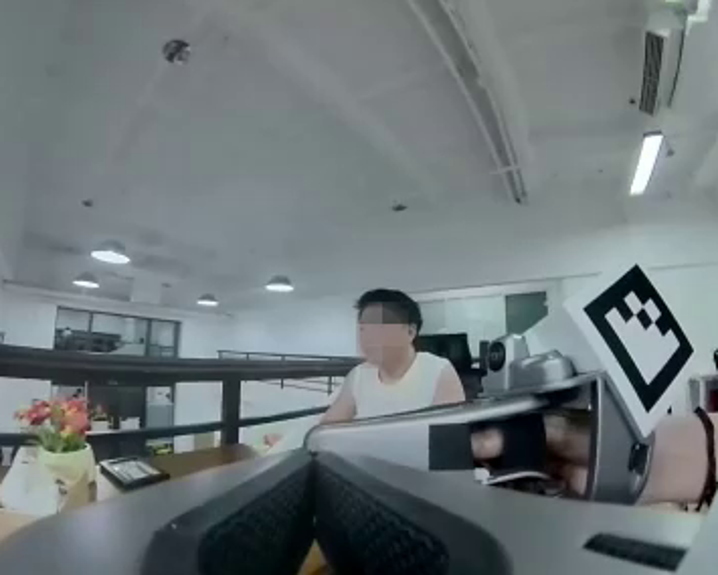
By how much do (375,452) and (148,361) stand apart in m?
0.886

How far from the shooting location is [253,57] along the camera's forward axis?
2.212 metres

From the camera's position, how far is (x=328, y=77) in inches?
98.93

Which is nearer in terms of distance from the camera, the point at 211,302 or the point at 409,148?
the point at 409,148

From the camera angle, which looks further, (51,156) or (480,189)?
(480,189)

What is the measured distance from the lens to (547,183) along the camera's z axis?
4209mm

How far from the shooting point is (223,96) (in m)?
2.516

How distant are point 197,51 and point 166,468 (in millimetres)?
3023

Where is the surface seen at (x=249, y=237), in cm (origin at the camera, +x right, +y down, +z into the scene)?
(-188.3, -88.2, 505.3)

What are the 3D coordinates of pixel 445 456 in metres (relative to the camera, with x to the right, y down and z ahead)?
(0.035, 0.065, 0.109)

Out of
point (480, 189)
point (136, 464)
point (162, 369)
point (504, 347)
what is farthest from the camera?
point (480, 189)

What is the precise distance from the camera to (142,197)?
141.70 inches

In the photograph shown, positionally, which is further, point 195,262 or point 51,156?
point 195,262

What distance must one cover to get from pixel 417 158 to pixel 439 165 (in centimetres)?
32.3

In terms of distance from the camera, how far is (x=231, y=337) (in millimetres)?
6177

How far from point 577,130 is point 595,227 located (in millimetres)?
2035

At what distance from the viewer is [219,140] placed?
3020 millimetres

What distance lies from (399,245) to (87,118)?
4841mm

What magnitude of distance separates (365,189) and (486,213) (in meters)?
2.083

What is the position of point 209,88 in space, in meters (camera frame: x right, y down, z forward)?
(-1.354, -1.919, 2.397)

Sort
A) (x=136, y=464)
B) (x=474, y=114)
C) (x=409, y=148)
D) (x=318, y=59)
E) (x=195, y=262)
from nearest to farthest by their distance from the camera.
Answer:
(x=136, y=464)
(x=318, y=59)
(x=474, y=114)
(x=409, y=148)
(x=195, y=262)

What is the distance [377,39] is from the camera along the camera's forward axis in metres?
2.184

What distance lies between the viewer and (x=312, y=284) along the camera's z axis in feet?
19.924
